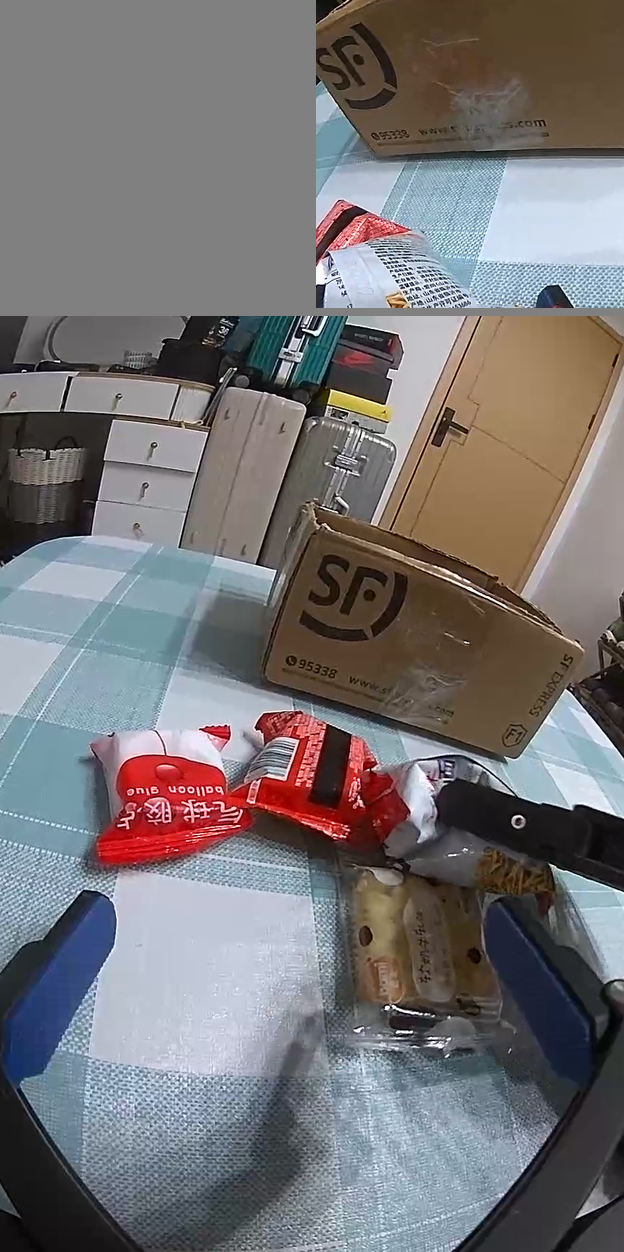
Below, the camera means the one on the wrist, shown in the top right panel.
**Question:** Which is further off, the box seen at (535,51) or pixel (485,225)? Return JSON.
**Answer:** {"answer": "pixel (485,225)"}

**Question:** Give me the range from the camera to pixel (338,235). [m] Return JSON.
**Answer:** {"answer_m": 0.166}

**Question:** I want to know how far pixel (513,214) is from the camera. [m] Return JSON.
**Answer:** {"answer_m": 0.179}

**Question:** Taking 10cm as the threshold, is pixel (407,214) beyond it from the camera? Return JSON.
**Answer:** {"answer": true}

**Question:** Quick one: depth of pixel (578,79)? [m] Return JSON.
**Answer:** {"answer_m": 0.153}

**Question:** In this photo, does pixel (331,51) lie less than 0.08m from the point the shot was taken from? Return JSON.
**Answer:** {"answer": false}

